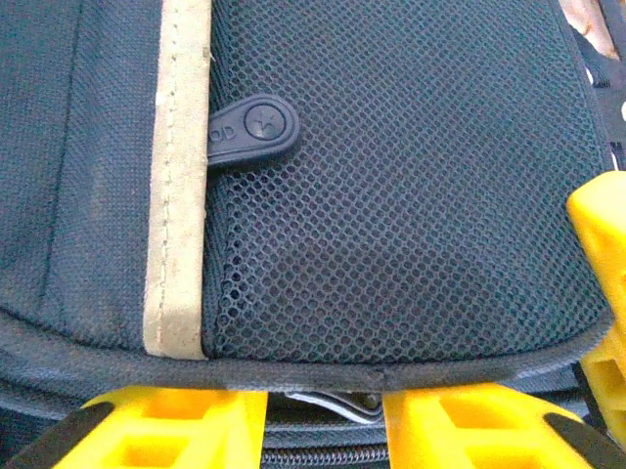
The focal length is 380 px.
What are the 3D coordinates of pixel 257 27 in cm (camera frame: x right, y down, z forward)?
(-1.2, -4.6, 8.6)

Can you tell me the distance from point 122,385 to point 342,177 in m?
0.057

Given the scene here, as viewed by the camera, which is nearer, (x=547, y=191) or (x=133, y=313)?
(x=133, y=313)

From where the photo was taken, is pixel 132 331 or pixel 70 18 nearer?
pixel 132 331

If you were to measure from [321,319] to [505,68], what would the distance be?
85 millimetres

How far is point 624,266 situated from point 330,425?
7.3 cm

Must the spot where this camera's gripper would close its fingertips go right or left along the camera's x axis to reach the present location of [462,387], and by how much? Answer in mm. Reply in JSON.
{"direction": "right", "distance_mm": 27}

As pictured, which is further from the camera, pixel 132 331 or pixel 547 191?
pixel 547 191

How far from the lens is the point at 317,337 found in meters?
0.069

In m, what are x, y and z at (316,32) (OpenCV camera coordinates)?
(0.001, -0.047, 0.090)

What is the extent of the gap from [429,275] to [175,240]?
5.0 cm

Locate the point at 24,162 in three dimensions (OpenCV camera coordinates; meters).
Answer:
(-0.058, -0.014, 0.077)

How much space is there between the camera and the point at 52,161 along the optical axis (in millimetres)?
79

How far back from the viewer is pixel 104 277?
2.67 inches

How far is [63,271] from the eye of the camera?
0.229 feet

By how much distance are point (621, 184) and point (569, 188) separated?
1.0cm

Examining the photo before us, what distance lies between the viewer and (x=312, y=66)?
87 mm

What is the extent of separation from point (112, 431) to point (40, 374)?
0.083ft

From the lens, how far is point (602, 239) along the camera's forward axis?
0.078 metres

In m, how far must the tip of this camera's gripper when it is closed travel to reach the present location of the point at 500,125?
0.073

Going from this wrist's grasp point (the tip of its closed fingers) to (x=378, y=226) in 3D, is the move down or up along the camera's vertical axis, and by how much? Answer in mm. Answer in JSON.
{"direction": "up", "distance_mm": 31}

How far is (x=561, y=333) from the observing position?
7.9 cm

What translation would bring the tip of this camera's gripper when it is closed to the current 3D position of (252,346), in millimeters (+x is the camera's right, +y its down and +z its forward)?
(-11, -10, -28)

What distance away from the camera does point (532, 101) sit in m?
0.101

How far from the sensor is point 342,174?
0.267 feet
